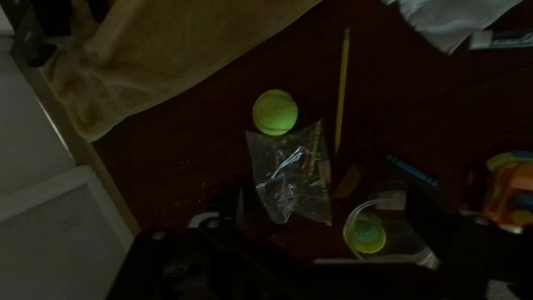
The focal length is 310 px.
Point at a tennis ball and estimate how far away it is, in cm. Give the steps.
Position in the image: (275, 112)
Edges: (275, 89), (275, 136)
Apparent size = 136 - 89 = 47 px
Actual size ≈ 6.3 cm
Distance from the camera = focal length * actual size / apparent size = 310 * 6.3 / 47 = 41.6 cm
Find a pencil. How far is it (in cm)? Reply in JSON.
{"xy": [342, 92], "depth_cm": 42.0}
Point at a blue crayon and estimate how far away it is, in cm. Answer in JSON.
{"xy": [412, 170], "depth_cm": 41.5}
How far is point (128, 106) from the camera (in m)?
0.579
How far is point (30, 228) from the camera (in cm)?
156.1
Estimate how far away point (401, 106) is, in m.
0.398
